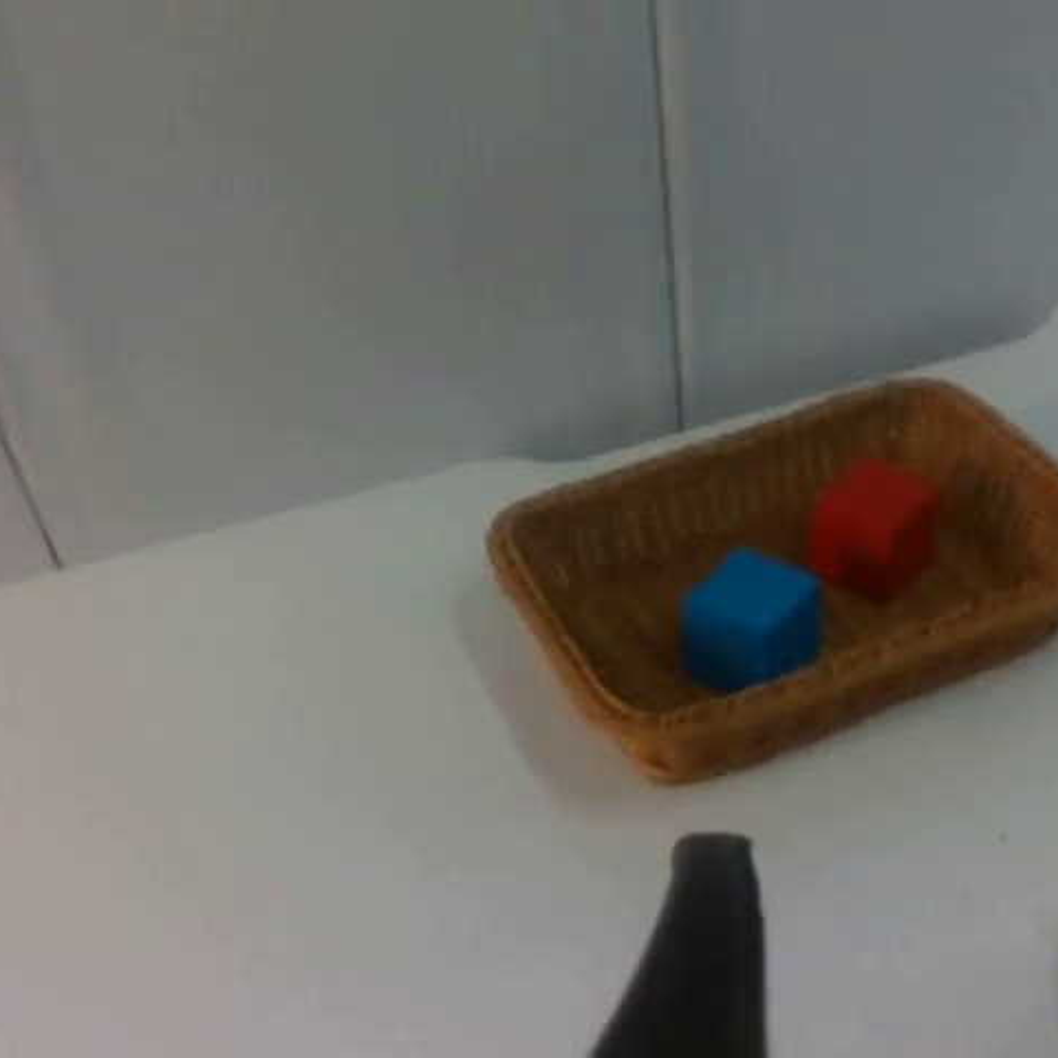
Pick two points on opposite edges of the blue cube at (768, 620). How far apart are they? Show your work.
Physical span: about 6.7 cm
Opposite edges: (684, 620), (821, 620)
Apparent span = 821 - 684 = 137 px
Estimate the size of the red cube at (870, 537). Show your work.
Physical span: about 6.8 cm
Opposite edges: (846, 586), (904, 470)
Apparent span = sqrt((904 - 846)^2 + (586 - 470)^2) = 130 px
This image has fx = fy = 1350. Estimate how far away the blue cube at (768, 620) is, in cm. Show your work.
Distance from the camera = focal length * physical span / apparent span = 1350 * 6.7 / 137 = 66.0 cm
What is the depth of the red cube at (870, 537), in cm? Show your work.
Distance from the camera = focal length * physical span / apparent span = 1350 * 6.8 / 130 = 70.6 cm
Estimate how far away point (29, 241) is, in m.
0.682
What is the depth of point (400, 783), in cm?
65.0
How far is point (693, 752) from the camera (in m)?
0.607
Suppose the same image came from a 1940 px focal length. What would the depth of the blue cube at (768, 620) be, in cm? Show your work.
Distance from the camera = focal length * physical span / apparent span = 1940 * 6.7 / 137 = 94.9 cm
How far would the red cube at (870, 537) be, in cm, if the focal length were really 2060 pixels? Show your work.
Distance from the camera = focal length * physical span / apparent span = 2060 * 6.8 / 130 = 107.8 cm
